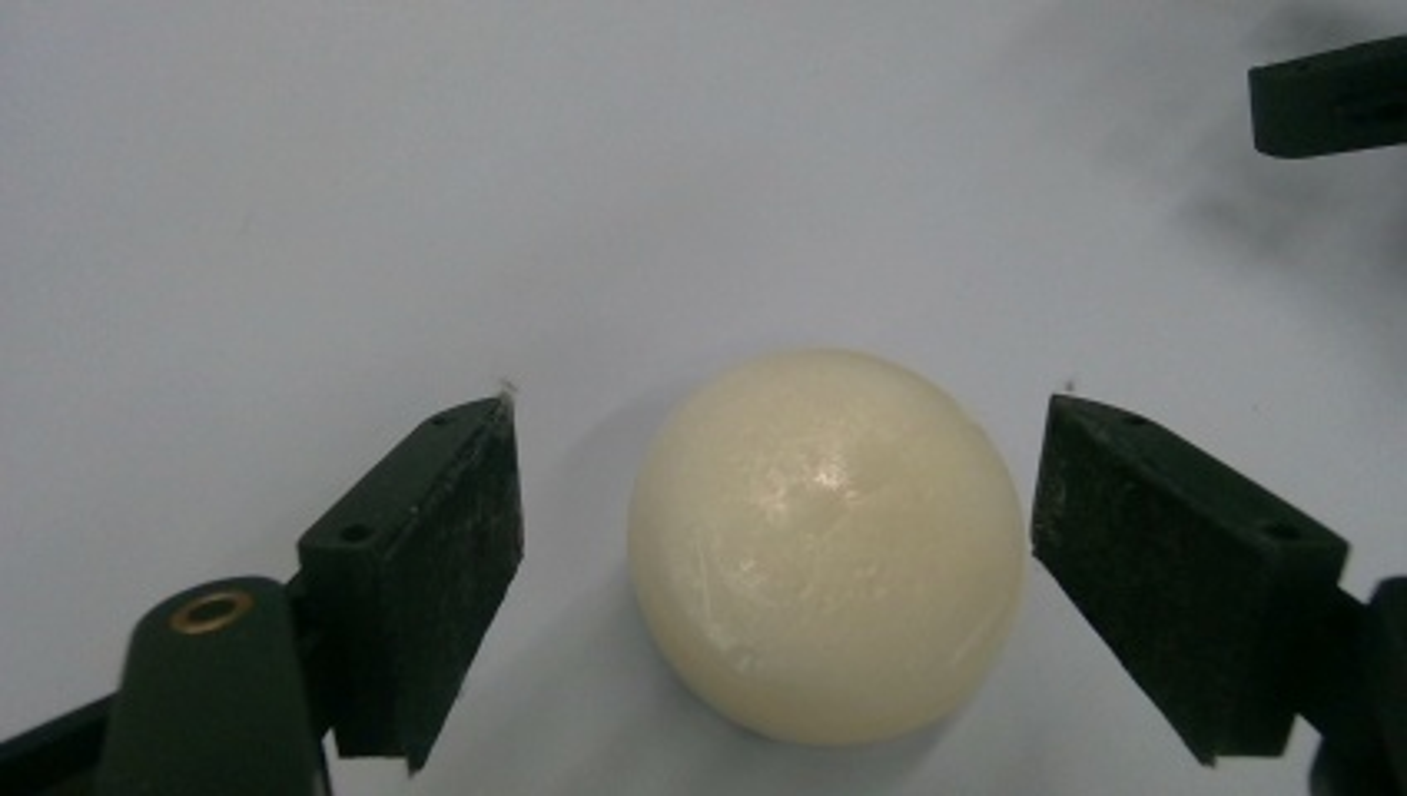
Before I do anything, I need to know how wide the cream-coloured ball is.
I'd put it at 0.063 m.
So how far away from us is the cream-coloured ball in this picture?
Looks like 0.110 m.
